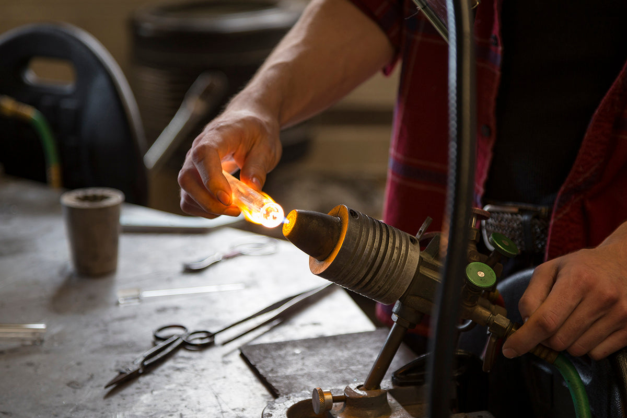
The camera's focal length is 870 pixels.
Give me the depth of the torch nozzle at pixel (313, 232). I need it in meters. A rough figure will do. 0.78 m
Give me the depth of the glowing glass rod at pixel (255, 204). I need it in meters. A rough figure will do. 0.89 m
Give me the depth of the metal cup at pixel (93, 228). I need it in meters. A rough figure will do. 1.12 m
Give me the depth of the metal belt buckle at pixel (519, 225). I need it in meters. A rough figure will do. 1.00 m
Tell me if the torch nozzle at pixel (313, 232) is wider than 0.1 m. No
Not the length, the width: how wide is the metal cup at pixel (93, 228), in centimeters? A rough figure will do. 7 cm
